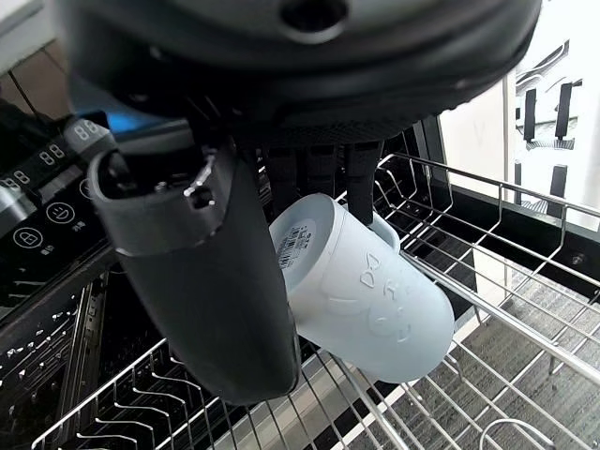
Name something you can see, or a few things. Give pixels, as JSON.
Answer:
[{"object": "pale mug", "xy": [361, 286]}]

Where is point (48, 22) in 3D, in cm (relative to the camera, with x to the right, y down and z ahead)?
(-10.5, -8.8, 11.5)

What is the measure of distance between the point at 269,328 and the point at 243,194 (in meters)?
0.04

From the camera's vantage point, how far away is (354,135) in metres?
0.07

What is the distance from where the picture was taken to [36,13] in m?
0.11

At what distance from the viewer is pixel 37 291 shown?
184 mm

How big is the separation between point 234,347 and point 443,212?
0.27 m

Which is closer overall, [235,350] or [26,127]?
[235,350]

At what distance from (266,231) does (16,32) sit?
0.466 feet

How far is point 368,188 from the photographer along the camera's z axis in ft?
0.49

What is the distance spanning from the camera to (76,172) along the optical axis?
16.1cm

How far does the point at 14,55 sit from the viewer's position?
11.7 centimetres

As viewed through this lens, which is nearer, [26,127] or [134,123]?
[134,123]

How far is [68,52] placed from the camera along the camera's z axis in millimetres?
45

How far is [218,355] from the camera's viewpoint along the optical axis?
72 millimetres

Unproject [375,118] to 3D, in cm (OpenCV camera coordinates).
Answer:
(1.6, -2.4, 5.9)

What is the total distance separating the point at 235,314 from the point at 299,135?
4.6 cm

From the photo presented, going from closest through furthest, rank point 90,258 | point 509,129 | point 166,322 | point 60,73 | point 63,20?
point 63,20 < point 166,322 < point 60,73 < point 90,258 < point 509,129
